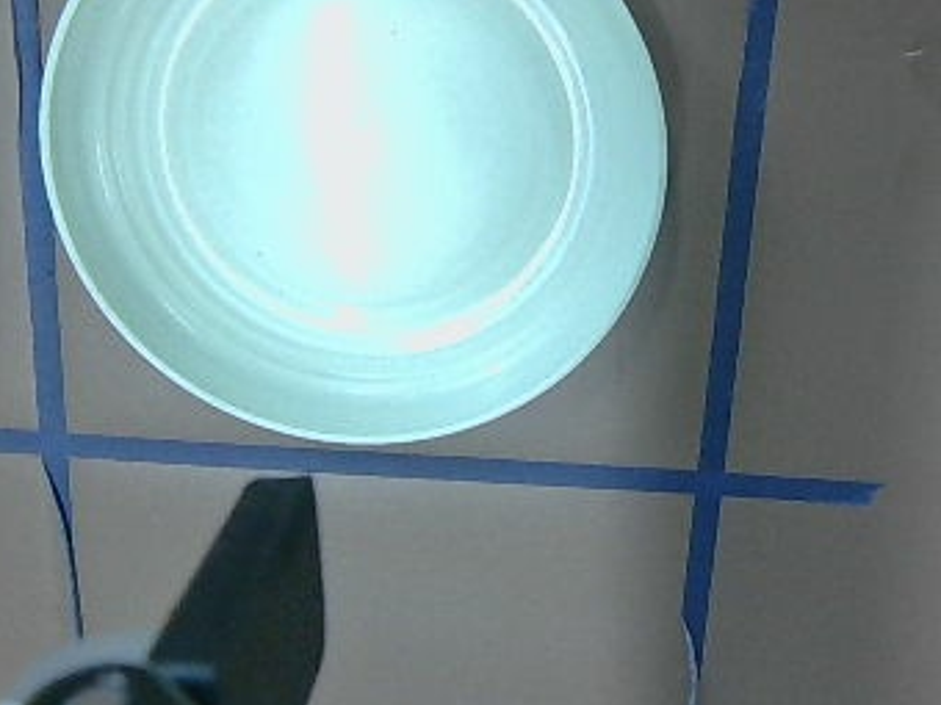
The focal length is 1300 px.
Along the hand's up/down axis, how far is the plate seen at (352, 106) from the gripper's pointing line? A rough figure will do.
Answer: 0.01 m up.
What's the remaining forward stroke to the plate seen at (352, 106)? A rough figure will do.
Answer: 0.27 m.
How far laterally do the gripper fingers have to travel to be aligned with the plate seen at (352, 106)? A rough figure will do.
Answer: 0.10 m to the left.
